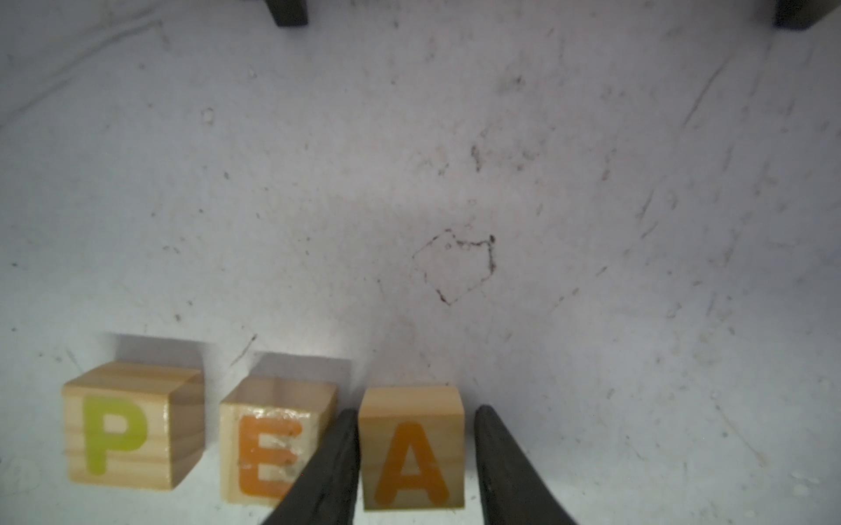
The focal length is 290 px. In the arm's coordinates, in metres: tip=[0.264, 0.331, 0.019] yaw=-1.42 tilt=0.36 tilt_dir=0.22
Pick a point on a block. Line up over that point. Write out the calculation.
Block: at (412, 450)
Where the gripper would land: (417, 424)
Error right in the picture: about -0.001 m
Error up in the picture: about 0.000 m
Picture right, in the arm's axes = (cos(yaw), sin(yaw)) = (cos(-1.42), sin(-1.42)) = (0.150, -0.989)
Picture up, in the arm's axes = (-sin(yaw), cos(yaw)) = (0.989, 0.150)
Move = error right * picture right + error up * picture up = -0.001 * (0.150, -0.989) + 0.000 * (0.989, 0.150) = (0.000, 0.001) m
Target = tip + move = (0.264, 0.331) + (0.000, 0.001) = (0.264, 0.332) m
Length of the move = sqrt(0.000^2 + 0.001^2) = 0.001 m
Lined up before the move (within 0.02 m)? 0.001 < 0.02, so yes
